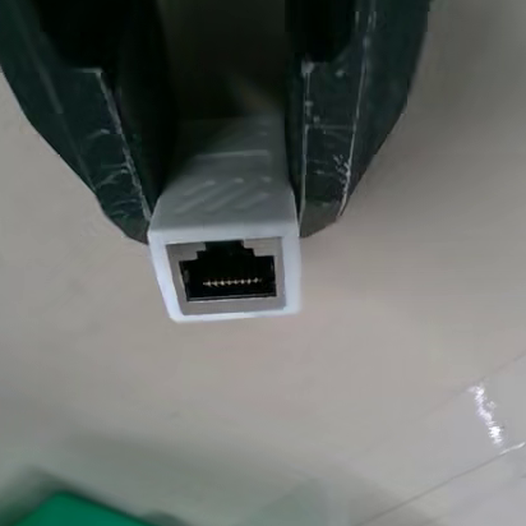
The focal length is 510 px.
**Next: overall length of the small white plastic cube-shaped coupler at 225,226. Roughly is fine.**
About 3 centimetres

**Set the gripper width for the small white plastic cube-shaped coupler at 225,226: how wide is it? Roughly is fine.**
About 2 centimetres

